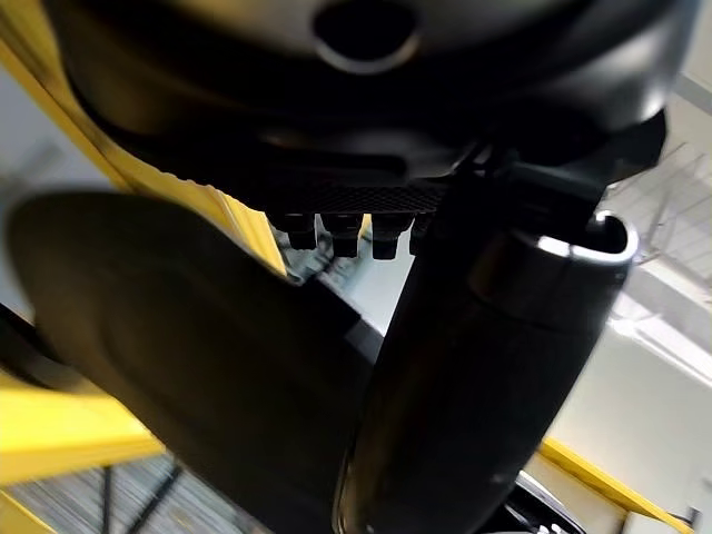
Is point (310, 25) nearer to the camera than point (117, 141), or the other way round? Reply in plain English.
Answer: Weighing point (117, 141) against point (310, 25) for camera distance, the nearer is point (310, 25).
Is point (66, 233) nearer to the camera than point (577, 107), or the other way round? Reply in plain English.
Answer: Weighing point (577, 107) against point (66, 233) for camera distance, the nearer is point (577, 107).
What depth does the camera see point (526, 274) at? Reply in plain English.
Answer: Point (526, 274) sits 0.06 meters from the camera.
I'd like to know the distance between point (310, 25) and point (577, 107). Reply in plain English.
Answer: Straight-line distance, point (310, 25) to point (577, 107): 0.04 meters.
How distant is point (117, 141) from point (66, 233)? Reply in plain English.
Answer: The distance separating point (66, 233) and point (117, 141) is roughly 0.10 meters.
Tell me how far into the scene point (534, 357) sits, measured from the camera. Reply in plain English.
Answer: The camera is separated from point (534, 357) by 0.06 meters.
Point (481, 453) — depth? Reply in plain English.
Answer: Seen from the camera, point (481, 453) lies at a depth of 0.07 meters.
